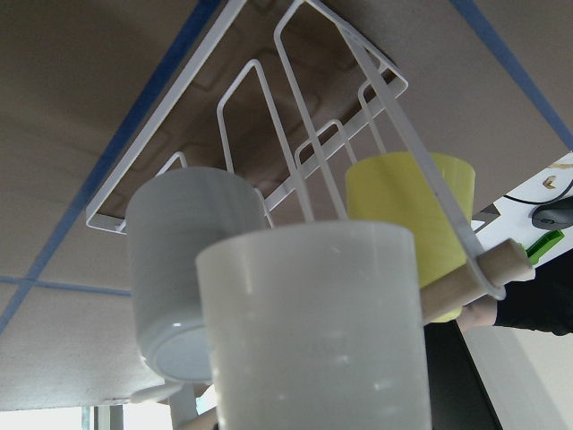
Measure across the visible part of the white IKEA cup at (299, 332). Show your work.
True size ≈ 6.4 cm
Edge pixels: (209, 342), (421, 321)
Size in pixels = √((421 − 209)² + (342 − 321)²) = 213 px
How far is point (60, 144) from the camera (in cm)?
26.8
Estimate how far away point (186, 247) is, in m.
0.17
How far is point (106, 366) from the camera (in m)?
0.60
